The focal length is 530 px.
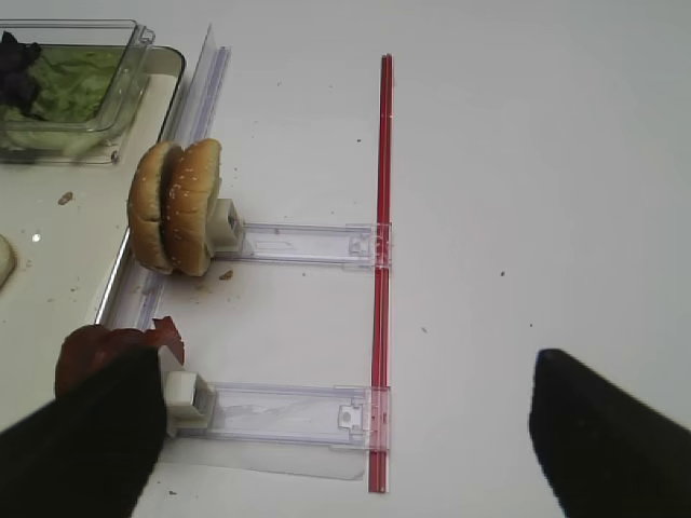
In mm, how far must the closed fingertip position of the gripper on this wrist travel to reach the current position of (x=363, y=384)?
229

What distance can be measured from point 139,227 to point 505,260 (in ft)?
0.838

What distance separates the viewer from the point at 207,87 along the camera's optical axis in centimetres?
50.2

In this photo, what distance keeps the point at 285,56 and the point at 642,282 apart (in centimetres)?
37.7

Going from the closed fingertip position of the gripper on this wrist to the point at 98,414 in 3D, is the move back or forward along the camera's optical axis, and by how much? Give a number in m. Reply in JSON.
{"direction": "back", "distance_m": 0.028}

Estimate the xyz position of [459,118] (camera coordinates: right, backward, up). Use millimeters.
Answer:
(100, -477, 113)

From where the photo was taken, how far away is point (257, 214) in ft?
1.372

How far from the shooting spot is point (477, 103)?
48.9cm

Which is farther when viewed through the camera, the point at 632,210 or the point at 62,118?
the point at 62,118

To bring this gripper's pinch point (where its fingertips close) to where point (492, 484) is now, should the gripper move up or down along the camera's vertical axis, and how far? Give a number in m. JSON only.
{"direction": "down", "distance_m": 0.107}

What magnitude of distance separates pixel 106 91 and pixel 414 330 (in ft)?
1.058

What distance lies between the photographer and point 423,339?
35.8 centimetres

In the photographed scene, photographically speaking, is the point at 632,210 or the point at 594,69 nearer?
the point at 632,210

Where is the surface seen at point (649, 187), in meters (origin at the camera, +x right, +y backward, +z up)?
(0.244, -0.431, 0.045)

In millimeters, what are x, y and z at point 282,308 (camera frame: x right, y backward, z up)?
(-47, -372, -46)

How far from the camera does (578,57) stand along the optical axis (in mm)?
523

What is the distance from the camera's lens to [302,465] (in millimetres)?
314

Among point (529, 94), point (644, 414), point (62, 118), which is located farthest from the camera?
point (529, 94)

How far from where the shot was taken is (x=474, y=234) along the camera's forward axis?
1.333 feet

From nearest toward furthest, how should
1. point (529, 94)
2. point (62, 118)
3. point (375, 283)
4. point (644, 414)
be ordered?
point (644, 414) → point (375, 283) → point (62, 118) → point (529, 94)

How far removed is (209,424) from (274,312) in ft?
0.274

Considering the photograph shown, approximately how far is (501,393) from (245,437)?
163 mm

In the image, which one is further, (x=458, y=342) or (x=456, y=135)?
(x=456, y=135)

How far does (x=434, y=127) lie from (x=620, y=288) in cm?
20.1

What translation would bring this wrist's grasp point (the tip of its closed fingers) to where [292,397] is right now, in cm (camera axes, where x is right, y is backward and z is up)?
(-3.6, -21.7, -6.6)

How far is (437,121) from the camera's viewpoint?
0.475m

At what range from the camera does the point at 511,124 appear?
1.549 feet
